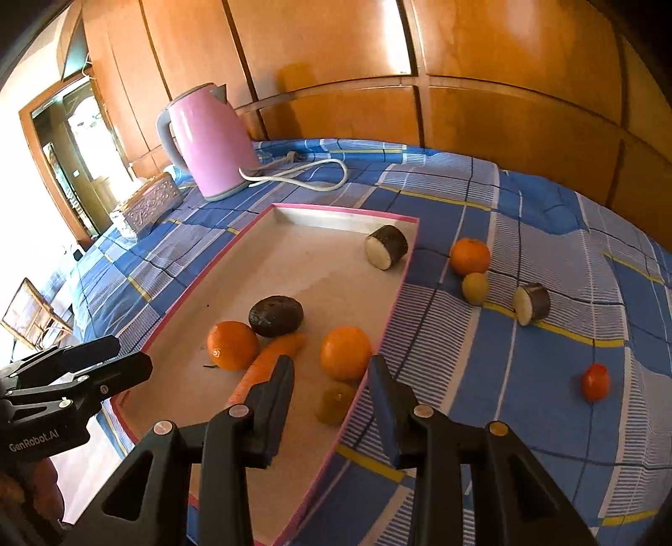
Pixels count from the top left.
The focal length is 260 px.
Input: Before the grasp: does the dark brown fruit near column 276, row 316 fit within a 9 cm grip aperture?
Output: Yes
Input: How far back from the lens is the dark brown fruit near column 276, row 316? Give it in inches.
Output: The dark brown fruit near column 276, row 316 lies at roughly 7.5 in from the camera.
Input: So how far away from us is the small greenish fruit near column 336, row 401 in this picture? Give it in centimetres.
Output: The estimated depth of the small greenish fruit near column 336, row 401 from the camera is 14.3 cm.
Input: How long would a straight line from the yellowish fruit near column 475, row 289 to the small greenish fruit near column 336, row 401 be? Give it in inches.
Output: Straight-line distance, the yellowish fruit near column 475, row 289 to the small greenish fruit near column 336, row 401: 5.5 in.
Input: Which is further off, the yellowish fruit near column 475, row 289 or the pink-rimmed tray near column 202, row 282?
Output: For the yellowish fruit near column 475, row 289 versus the pink-rimmed tray near column 202, row 282, the deeper object is the pink-rimmed tray.
